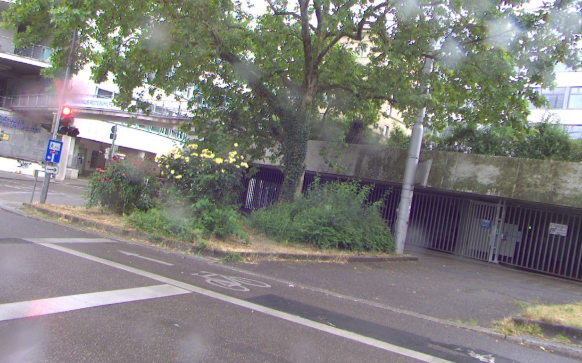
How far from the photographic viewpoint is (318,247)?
12.6 meters

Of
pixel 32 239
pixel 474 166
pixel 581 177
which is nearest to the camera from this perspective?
pixel 32 239

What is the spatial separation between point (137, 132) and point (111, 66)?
2438 centimetres

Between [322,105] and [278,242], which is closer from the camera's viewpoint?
[278,242]

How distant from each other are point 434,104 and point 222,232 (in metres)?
6.08

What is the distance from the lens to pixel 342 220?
1286 cm

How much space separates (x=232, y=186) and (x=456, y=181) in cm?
1105

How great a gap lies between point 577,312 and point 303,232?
660cm

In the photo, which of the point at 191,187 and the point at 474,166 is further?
the point at 474,166

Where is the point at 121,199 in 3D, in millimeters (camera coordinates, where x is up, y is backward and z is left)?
(-523, -13501, 4923)

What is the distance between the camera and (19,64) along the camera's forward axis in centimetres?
3814

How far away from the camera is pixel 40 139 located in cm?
3889

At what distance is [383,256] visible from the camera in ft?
44.9

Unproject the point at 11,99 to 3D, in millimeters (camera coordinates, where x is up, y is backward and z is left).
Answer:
(7637, -45006, 26899)

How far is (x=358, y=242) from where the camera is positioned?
13.4 meters

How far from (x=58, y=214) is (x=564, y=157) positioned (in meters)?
17.3

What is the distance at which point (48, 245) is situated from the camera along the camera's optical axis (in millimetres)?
8513

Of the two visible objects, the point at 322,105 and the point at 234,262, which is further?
the point at 322,105

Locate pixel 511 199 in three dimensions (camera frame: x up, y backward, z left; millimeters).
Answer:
(-661, -17492, -8282)

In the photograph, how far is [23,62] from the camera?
37089mm

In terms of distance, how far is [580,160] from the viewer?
17.0 metres

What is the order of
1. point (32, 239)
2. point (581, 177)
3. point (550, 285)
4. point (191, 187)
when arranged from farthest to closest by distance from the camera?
point (581, 177) > point (550, 285) > point (191, 187) > point (32, 239)

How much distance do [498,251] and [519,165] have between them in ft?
11.2
